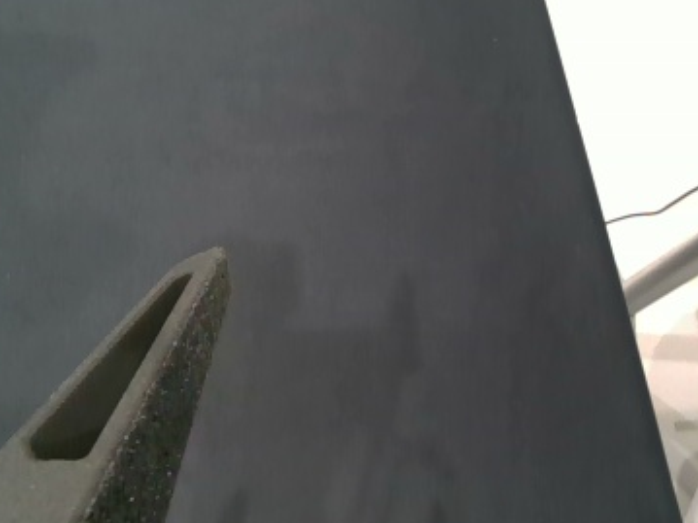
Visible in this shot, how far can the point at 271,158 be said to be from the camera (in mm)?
411

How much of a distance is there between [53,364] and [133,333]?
0.26m

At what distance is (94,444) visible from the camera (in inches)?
3.46

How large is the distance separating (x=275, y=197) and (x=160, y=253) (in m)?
0.08

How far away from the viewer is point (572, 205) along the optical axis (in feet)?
1.47

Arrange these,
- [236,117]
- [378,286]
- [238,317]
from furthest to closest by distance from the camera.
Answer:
[236,117] → [378,286] → [238,317]

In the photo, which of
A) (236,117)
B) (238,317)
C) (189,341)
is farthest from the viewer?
(236,117)

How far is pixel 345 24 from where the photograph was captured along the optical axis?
0.47 metres

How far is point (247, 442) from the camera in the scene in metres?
0.34

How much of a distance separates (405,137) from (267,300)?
0.509ft

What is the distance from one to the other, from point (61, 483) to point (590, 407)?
367mm

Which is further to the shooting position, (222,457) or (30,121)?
(30,121)

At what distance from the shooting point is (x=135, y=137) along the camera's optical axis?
39.6cm

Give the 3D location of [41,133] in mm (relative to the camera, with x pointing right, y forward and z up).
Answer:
(-175, 385, 73)

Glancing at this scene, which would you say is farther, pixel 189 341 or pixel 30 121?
pixel 30 121

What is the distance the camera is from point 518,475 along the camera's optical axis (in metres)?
0.36

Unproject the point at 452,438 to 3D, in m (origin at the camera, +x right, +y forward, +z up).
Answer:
(0.060, 0.360, -0.103)

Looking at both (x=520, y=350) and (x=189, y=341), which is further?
(x=520, y=350)

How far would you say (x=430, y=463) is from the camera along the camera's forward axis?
0.35m

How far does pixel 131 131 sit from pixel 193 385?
32.5cm

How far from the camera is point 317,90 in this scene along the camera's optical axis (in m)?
0.44

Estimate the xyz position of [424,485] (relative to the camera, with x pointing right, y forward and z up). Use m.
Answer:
(0.043, 0.345, -0.126)

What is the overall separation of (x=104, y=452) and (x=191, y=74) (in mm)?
379
